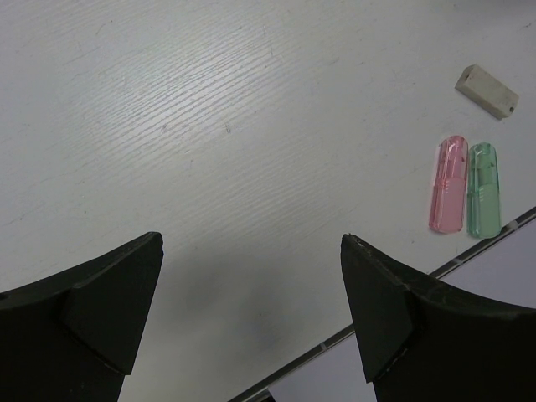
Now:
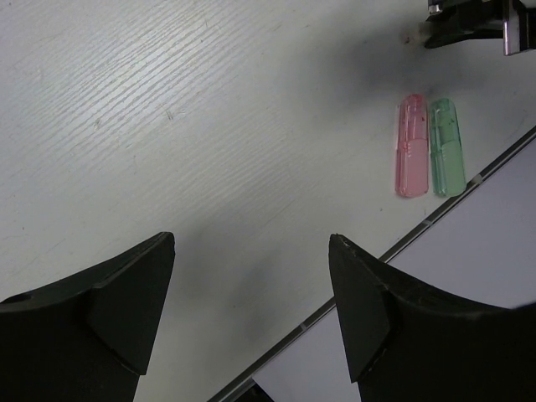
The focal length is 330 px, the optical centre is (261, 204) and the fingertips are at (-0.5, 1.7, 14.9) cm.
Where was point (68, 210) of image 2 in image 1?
[126, 201]
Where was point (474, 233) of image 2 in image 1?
[505, 278]
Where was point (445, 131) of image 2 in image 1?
[484, 173]
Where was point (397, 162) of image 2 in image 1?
[434, 197]
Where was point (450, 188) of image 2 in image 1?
[484, 229]
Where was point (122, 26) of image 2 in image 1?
[199, 47]
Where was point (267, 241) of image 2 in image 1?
[299, 256]
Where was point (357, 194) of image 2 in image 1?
[391, 223]
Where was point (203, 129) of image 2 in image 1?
[256, 144]
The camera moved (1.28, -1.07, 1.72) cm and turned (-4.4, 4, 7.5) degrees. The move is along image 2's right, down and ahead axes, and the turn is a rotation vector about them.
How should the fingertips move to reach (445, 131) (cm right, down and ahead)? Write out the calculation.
Match in image 1: (484, 173)
Lens distortion: small
Corrected for the turn = (484, 173) rotated by (4.4, -4, -7.5) degrees = (447, 122)
Disparity in y = 122 - 131 = -9 px, too small to triangulate
Estimated depth ≈ 27.9 cm
Right of the camera ≈ 15.8 cm
Down from the camera ≈ -6.3 cm
From the fingertips = (right, down, depth) - fingertips = (15.8, -6.3, 27.9) - (-0.5, 1.7, 14.9) = (16.3, -8.0, 13.0) cm
Would closing now pinch that exact spot? no
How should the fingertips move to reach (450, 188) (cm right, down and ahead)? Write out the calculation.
Match in image 1: (484, 229)
Lens distortion: small
Corrected for the turn = (484, 229) rotated by (4.4, -4, -7.5) degrees = (452, 177)
Disparity in y = 177 - 188 = -11 px
Pixels from centre = 177 - 204 = -27 px
Depth = (focal length · move down - pixels from centre · move ahead) / disparity = (330 · (-1.07) - (-27) · 1.72) / (-11) = (-353.1 - (-46.44)) / (-11) = -306.66 / (-11) = 27.9 cm
Right of the camera = (x - centre x) · depth / focal length = (450 - 261) · 27.9 / 330 = 16.0 cm
Down from the camera = (y - centre y) · depth / focal length = (188 - 204) · 27.9 / 330 = -1.4 cm
From the fingertips = (right, down, depth) - fingertips = (16.0, -1.4, 27.9) - (-0.5, 1.7, 14.9) = (16.5, -3.1, 13.0) cm
Would closing now pinch that exact spot? no
